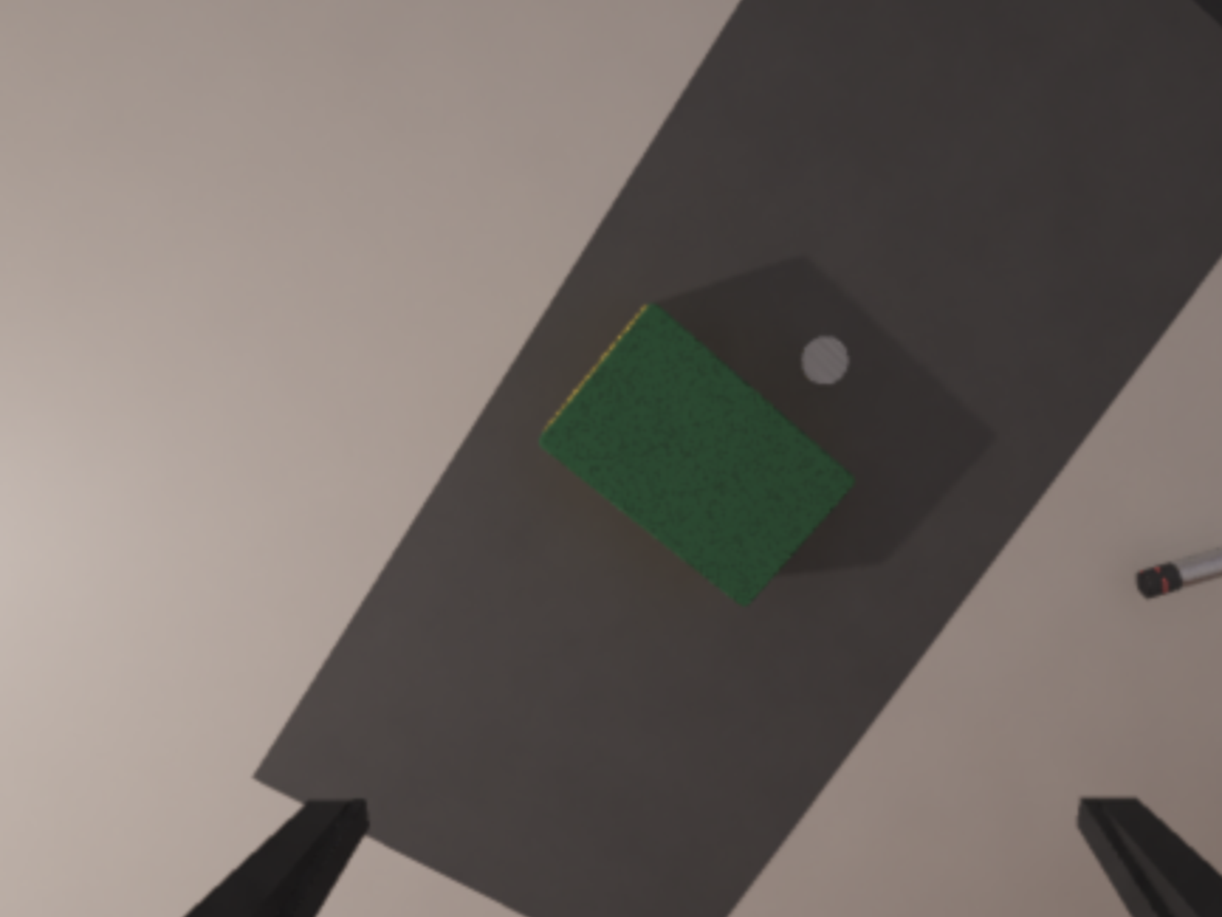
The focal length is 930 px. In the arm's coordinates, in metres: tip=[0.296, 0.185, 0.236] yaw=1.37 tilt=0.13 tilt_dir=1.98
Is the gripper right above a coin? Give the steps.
Coin: at (825, 359)
Going straight down, the gripper lands at: (650, 475)
Error right in the picture ≈ 0.079 m
Error up in the picture ≈ 0.043 m
Picture right, in the arm's axes = (cos(yaw), sin(yaw)) = (cos(1.37), sin(1.37)) = (0.199, 0.980)
Picture up, in the arm's axes = (-sin(yaw), cos(yaw)) = (-0.980, 0.199)
Move = error right × picture right + error up × picture up = 0.079 × (0.199, 0.980) + 0.043 × (-0.980, 0.199) = (-0.026, 0.086) m
Goal = tip + move = (0.296, 0.185) + (-0.026, 0.086) = (0.270, 0.271) m
Distance to move = √((-0.026)² + 0.086²) = 0.090 m
Lined up (within 0.02 m)? 0.090 ≥ 0.02, so no
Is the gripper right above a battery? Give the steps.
Battery: at (1192, 571)
Going straight down, the gripper lands at: (650, 475)
Error right in the picture ≈ 0.256 m
Error up in the picture ≈ -0.056 m
Picture right, in the arm's axes = (cos(yaw), sin(yaw)) = (cos(1.37), sin(1.37)) = (0.199, 0.980)
Picture up, in the arm's axes = (-sin(yaw), cos(yaw)) = (-0.980, 0.199)
Move = error right × picture right + error up × picture up = 0.256 × (0.199, 0.980) + (-0.056) × (-0.980, 0.199) = (0.106, 0.240) m
Goal = tip + move = (0.296, 0.185) + (0.106, 0.240) = (0.402, 0.425) m
Distance to move = √(0.106² + 0.240²) = 0.262 m
Lined up (within 0.02 m)? 0.262 ≥ 0.02, so no
